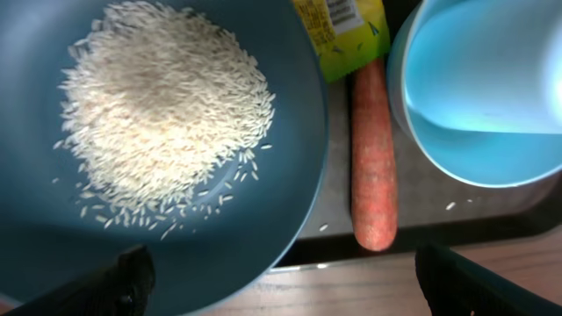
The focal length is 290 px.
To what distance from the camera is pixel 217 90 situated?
166 mm

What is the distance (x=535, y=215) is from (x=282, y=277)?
194 mm

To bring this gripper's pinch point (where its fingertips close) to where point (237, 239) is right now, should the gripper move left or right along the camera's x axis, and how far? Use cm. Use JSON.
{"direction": "left", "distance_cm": 2.7}

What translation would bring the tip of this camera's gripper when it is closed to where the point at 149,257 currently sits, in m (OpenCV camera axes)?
(-0.045, 0.000, 0.003)

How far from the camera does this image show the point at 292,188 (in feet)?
0.527

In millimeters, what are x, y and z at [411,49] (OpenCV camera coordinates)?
(77, -66, 171)

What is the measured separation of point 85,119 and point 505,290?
0.201 meters

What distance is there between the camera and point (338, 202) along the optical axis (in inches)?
7.75

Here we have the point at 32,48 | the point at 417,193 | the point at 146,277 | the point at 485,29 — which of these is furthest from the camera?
the point at 417,193

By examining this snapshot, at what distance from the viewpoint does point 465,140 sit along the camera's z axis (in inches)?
7.02

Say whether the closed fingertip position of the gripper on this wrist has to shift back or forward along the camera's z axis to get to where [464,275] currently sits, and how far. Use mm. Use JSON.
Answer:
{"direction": "back", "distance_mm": 25}

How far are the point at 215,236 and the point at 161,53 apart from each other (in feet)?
0.376

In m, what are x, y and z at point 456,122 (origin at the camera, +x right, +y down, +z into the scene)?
(0.099, -0.021, 0.161)

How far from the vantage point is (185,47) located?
0.522ft

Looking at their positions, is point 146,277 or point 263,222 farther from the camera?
point 263,222

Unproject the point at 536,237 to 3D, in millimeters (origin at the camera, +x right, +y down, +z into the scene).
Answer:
(185, 57, 206)

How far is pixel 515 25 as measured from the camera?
0.114 meters

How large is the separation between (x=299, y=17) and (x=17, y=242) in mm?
186

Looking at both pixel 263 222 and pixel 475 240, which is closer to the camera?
pixel 263 222

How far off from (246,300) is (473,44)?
0.700 feet

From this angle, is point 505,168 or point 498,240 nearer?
point 505,168

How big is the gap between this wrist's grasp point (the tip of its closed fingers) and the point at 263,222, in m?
0.076

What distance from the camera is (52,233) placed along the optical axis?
16.2 centimetres

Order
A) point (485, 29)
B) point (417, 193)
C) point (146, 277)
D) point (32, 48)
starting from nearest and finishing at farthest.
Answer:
1. point (146, 277)
2. point (485, 29)
3. point (32, 48)
4. point (417, 193)

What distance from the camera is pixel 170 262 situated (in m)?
0.177

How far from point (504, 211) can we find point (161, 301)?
9.54 inches

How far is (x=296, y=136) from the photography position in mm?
158
